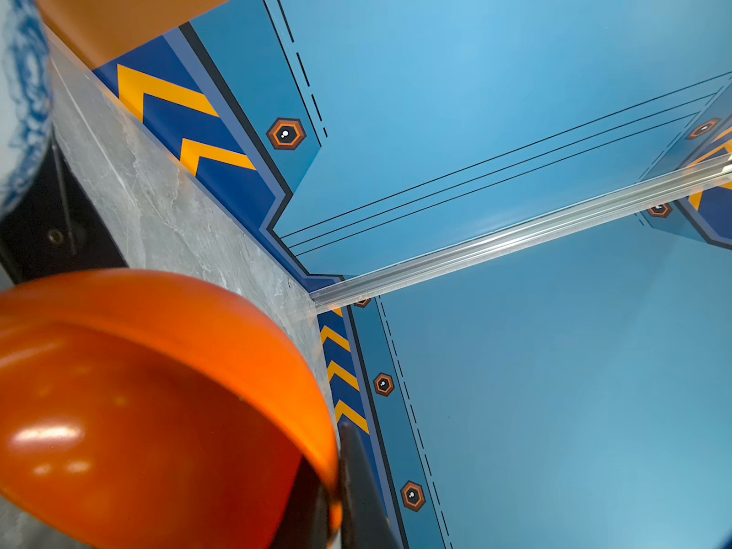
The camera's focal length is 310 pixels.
Is the surface at [477, 104] in excess of 57 cm from the lens? Answer yes or no.
Answer:
No.
Is the surface at [82, 20] in excess of 9 cm from the lens? Answer yes or no.
Answer:
Yes.
Is the orange bowl at [118, 403] in excess of 30 cm from the lens? Answer yes or no.
Answer:
No.
Is the surface at [549, 190] in excess of 47 cm from the lens? Answer yes or no.
Answer:
Yes.
Is the surface at [406, 390] in excess of 100 cm from the lens? Answer yes or no.
Answer:
No.
